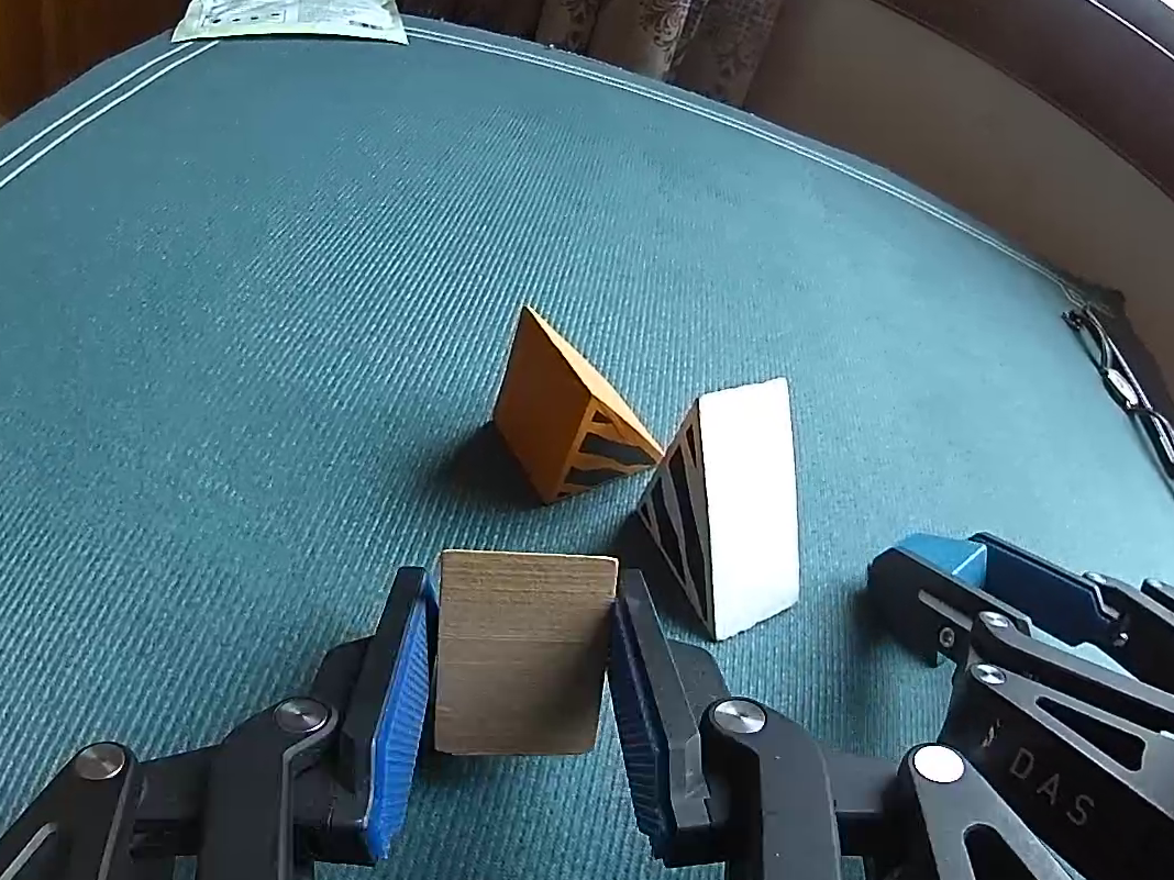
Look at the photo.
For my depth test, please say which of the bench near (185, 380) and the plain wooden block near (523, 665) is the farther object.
Ranking the bench near (185, 380) and the plain wooden block near (523, 665) by depth, the farther comes out as the bench.

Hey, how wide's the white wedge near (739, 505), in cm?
The true width of the white wedge near (739, 505) is 4.1 centimetres.

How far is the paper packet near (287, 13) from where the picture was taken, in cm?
Measured from the camera, the paper packet near (287, 13) is 35.8 centimetres away.

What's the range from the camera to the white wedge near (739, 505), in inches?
The white wedge near (739, 505) lies at roughly 5.8 inches from the camera.

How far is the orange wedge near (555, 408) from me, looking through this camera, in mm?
From the lens, the orange wedge near (555, 408) is about 150 millimetres away.

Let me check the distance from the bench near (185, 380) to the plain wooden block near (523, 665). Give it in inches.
The real-world distance between the bench near (185, 380) and the plain wooden block near (523, 665) is approximately 4.6 inches.

